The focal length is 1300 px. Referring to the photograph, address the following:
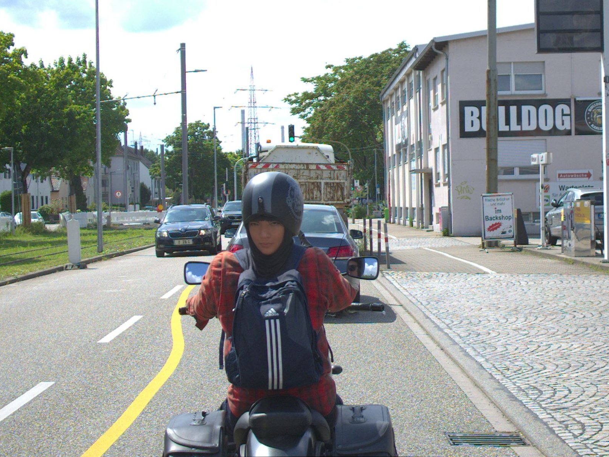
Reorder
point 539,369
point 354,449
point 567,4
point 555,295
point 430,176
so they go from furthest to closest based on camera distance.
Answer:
point 430,176, point 567,4, point 555,295, point 539,369, point 354,449

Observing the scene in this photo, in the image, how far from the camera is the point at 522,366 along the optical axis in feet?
38.7

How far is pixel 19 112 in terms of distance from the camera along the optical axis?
202ft

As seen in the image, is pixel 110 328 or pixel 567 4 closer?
pixel 110 328

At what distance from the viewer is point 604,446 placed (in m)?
8.02

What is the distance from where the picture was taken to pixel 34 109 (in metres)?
72.2

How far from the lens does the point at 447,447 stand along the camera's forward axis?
832 centimetres

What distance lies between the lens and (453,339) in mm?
14307

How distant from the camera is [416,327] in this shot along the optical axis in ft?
52.4

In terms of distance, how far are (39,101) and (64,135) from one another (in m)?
2.50

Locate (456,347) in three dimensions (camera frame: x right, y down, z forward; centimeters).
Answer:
(157, 122, 1344)

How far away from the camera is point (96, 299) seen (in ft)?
66.1

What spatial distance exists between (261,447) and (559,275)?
19525mm

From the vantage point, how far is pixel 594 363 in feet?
38.8

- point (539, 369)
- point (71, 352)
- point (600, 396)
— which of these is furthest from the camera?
point (71, 352)

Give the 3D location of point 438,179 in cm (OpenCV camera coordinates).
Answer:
(609, -221, 5938)

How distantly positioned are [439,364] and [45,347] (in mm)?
4315

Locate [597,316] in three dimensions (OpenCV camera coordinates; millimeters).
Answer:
(3594, 1070, 15978)

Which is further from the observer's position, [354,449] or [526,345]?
[526,345]

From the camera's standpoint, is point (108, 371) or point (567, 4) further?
point (567, 4)

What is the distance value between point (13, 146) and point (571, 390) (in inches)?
2613

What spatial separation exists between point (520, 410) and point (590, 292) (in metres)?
10.6

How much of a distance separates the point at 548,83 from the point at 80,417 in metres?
42.1
